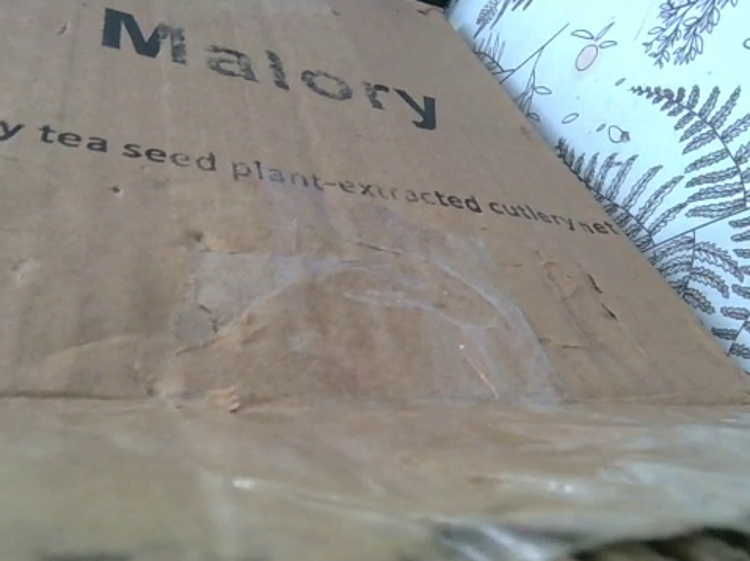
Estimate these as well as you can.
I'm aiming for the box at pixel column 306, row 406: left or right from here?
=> left
